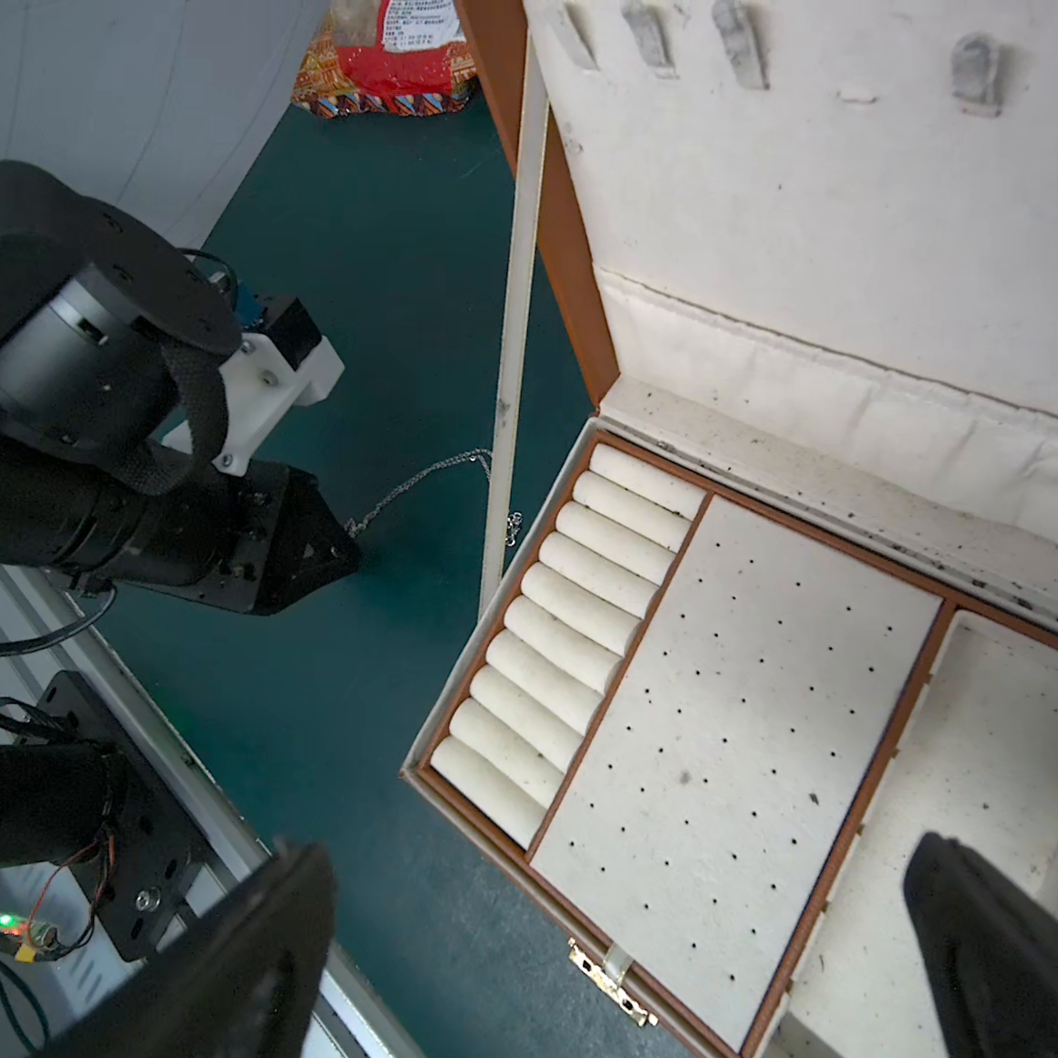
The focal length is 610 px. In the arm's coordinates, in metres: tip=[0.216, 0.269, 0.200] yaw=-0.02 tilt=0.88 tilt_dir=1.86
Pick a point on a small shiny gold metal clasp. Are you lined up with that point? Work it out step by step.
Small shiny gold metal clasp: pixel (611, 975)
Going straight down, the gripper lands at: (750, 830)
Offset right in the image ≈ -0.048 m
Offset up in the image ≈ -0.042 m
Image right, in the arm's axes = (cos(yaw), sin(yaw)) = (cos(-0.02), sin(-0.02)) = (1.000, -0.020)
Image up, in the arm's axes = (-sin(yaw), cos(yaw)) = (0.020, 1.000)
Move = offset right × image right + offset up × image up = -0.048 × (1.000, -0.020) + (-0.042) × (0.020, 1.000) = (-0.049, -0.041) m
New position = tip + move = (0.216, 0.269) + (-0.049, -0.041) = (0.167, 0.228) m
Distance to move = √((-0.049)² + (-0.041)²) = 0.064 m
Lined up (within 0.02 m)? 0.064 ≥ 0.02, so no
